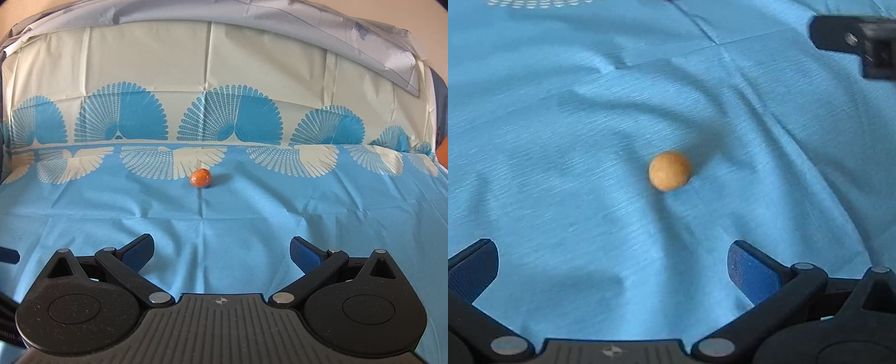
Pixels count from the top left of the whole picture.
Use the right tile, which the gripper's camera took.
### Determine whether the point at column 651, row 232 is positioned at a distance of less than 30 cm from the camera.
yep

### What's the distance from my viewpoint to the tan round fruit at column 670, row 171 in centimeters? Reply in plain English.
Roughly 22.3 cm.

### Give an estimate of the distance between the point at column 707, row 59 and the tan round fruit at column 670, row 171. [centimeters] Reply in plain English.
12.9 cm or so.

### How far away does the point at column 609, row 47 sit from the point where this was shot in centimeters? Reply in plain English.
The camera is 28.6 cm from the point at column 609, row 47.

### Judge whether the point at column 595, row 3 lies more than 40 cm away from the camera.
nope

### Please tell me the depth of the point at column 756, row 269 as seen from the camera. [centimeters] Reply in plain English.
Around 12.1 cm.

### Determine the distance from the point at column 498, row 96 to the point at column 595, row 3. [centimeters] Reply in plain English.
Close to 14.6 cm.

